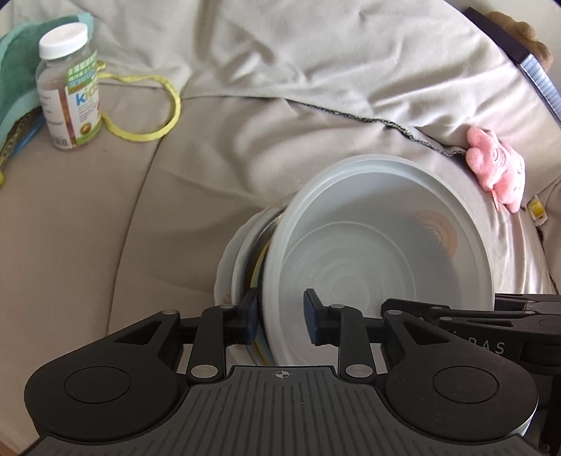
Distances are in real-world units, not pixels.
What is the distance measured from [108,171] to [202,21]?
0.275 meters

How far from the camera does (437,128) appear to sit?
0.444 meters

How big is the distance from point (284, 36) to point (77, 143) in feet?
1.101

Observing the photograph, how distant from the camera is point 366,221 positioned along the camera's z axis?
0.163m

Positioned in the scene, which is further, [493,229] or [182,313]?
[493,229]

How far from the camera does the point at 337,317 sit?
9.9 centimetres

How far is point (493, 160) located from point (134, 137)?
0.660m

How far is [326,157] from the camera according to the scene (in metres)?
0.339

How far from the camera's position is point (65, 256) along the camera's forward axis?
0.686ft

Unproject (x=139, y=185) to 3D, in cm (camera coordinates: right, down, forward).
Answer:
(-16.7, -5.5, 27.6)

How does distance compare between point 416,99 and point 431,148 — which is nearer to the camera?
point 416,99

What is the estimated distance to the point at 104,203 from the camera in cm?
25.0

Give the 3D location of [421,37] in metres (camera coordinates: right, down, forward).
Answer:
(0.231, -0.318, 0.295)

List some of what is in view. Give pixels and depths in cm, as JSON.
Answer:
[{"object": "white bowl", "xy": [379, 266], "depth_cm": 16.8}]

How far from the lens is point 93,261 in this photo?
221 mm

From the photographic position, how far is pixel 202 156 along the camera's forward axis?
30.6 cm

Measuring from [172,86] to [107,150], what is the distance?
153mm

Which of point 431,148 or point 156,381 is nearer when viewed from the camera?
point 156,381
